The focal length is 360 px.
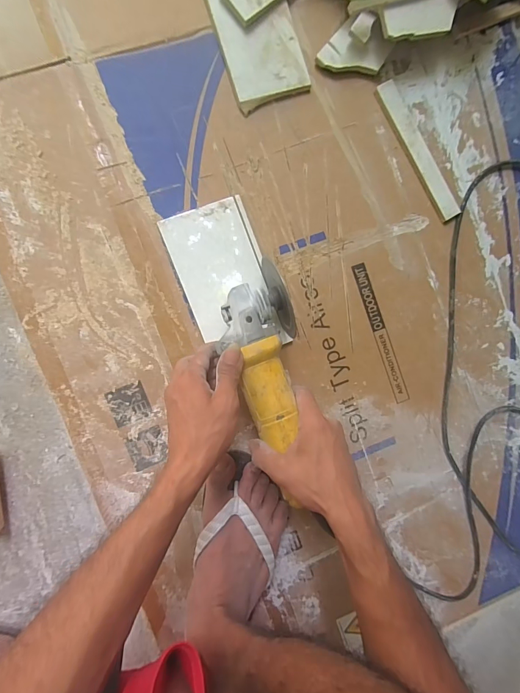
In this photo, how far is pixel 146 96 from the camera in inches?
17.38

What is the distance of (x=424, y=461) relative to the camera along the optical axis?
50.7 cm

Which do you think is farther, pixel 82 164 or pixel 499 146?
pixel 499 146

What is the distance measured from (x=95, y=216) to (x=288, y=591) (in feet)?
1.823

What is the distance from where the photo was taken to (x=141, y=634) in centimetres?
48.2

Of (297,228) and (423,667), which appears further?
(297,228)

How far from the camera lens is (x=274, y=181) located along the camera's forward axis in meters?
0.467

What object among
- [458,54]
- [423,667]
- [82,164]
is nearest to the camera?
[423,667]

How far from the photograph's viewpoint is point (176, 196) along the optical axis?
453 mm

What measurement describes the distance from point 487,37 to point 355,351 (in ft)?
1.540

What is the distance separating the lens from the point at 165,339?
0.455m

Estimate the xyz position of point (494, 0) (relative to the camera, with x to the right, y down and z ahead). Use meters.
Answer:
(0.320, -0.472, 0.484)

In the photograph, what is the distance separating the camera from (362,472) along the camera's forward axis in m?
0.496

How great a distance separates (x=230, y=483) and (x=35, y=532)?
0.259 meters

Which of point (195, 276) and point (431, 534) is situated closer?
point (195, 276)

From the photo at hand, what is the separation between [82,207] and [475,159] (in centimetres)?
53.1

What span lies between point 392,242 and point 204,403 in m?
0.341

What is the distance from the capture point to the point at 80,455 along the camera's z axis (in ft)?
1.468

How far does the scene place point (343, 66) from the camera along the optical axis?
1.506 ft

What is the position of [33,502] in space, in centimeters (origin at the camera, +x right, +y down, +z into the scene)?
(-29.0, 19.9, 45.6)

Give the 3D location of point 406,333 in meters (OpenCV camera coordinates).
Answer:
(0.205, -0.019, 0.497)

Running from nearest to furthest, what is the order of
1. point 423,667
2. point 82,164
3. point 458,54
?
point 423,667, point 82,164, point 458,54

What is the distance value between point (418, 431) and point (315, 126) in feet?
1.451
